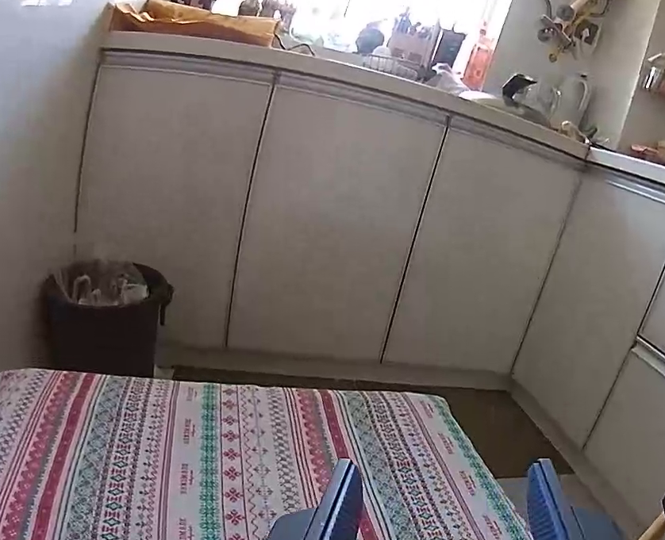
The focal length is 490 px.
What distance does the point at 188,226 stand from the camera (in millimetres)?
1058

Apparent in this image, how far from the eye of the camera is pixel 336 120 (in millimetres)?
1034

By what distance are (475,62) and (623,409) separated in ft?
4.153

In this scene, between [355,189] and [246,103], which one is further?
[355,189]

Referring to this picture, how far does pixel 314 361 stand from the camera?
1.225 meters

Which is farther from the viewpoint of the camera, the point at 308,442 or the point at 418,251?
the point at 418,251

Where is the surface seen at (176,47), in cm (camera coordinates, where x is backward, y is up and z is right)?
(-91.2, 46.6, -34.3)

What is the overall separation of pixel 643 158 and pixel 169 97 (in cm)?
139.2

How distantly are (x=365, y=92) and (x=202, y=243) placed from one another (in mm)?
477

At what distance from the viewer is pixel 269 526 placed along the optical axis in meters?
0.401

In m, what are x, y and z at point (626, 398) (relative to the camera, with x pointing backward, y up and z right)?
(-0.883, -0.264, 0.623)

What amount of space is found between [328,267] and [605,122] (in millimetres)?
1100

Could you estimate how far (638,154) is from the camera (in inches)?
52.95

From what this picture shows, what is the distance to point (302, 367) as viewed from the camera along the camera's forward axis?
1.220 meters

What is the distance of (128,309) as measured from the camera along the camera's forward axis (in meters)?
0.836

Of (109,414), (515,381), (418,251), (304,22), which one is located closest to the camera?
(109,414)

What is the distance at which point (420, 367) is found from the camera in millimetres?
1283
